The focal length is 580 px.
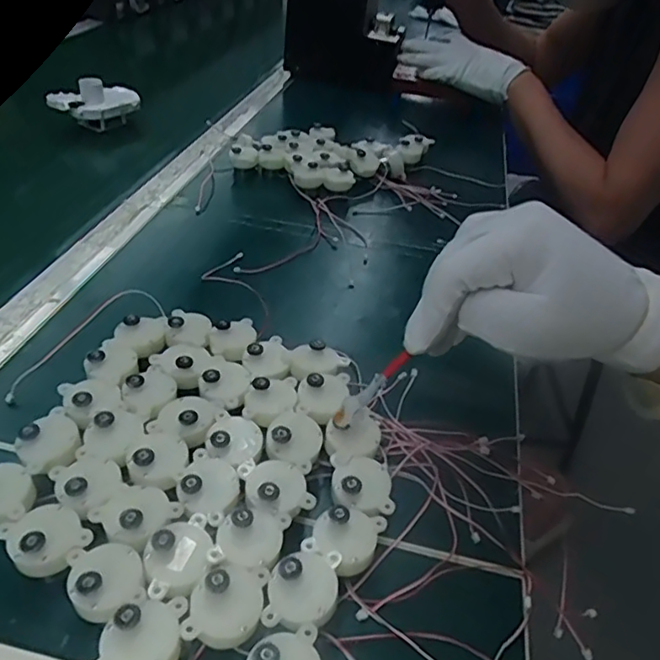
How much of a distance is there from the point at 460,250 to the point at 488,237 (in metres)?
0.015

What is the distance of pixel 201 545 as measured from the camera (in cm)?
27.9

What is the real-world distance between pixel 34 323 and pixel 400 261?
31.3cm

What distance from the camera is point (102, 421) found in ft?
1.066

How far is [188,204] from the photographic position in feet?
1.919

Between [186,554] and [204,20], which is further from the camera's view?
[204,20]

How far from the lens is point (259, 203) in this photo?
0.602 metres

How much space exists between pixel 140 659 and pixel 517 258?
0.238 meters

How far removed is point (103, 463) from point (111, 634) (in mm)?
92

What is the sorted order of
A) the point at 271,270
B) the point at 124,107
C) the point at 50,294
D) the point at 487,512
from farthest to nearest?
1. the point at 124,107
2. the point at 271,270
3. the point at 50,294
4. the point at 487,512

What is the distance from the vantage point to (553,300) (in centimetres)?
26.1

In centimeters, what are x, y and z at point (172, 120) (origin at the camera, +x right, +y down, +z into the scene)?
(-37.0, -49.0, 135.1)

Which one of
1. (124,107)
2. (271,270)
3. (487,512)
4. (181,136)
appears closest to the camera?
(487,512)

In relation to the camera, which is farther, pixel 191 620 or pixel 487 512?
pixel 487 512

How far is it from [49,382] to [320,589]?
0.228 m

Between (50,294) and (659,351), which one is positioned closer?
(659,351)

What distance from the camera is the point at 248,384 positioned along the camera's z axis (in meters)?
0.361

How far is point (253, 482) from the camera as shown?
12.10 inches

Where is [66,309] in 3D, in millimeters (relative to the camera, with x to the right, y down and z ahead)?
(-201, -16, 441)

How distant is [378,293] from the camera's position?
502mm

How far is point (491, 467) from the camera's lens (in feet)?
1.152

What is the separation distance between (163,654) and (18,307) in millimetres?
303

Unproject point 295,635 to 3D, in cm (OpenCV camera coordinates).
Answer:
(-1.5, 13.3, 25.1)
